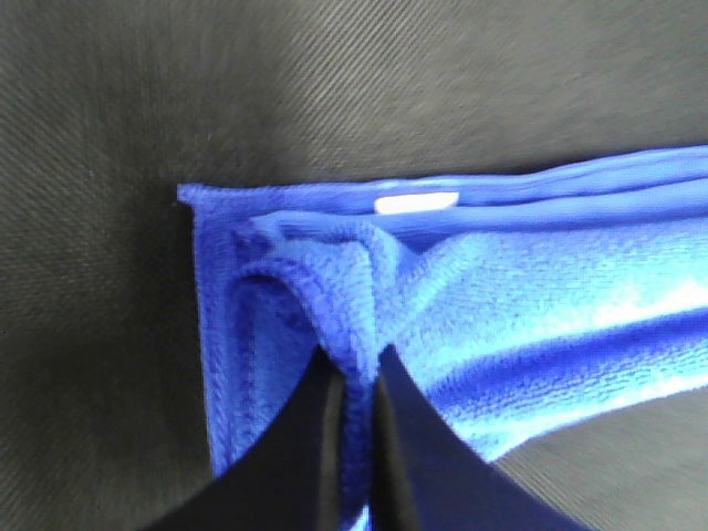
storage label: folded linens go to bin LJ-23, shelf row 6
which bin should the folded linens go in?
bin LJ-23
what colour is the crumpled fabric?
bright blue
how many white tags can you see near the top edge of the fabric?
there is one white tag.
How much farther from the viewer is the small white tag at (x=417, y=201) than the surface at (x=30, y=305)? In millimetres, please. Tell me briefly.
Around 27 millimetres, I think.
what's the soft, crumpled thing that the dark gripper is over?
it's a piece of cloth, like a small towel.
